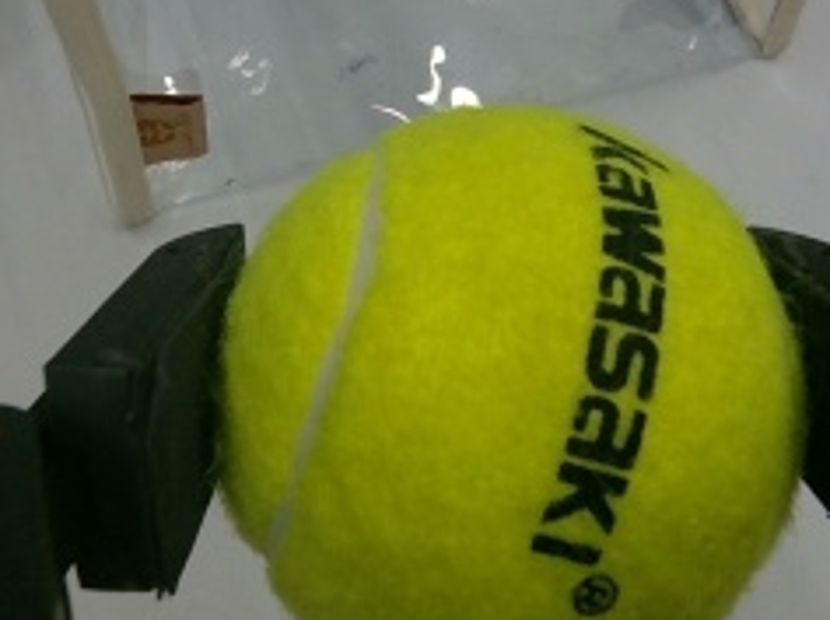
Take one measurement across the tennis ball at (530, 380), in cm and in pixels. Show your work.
True size ≈ 5.8 cm
Opposite edges: (225, 380), (800, 380)
Size in pixels = 800 - 225 = 575 px
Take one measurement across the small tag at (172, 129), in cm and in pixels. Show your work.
True size ≈ 1.7 cm
Opposite edges: (138, 129), (204, 129)
Size in pixels = 204 - 138 = 66 px
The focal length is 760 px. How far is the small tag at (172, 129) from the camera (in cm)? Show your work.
Depth = focal length × true size / size in pixels = 760 × 1.7 / 66 = 19.6 cm
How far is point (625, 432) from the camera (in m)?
0.07
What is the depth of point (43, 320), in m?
0.22
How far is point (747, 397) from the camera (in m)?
0.07
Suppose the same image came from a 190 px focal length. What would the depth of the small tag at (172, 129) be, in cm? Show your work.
Depth = focal length × true size / size in pixels = 190 × 1.7 / 66 = 4.9 cm
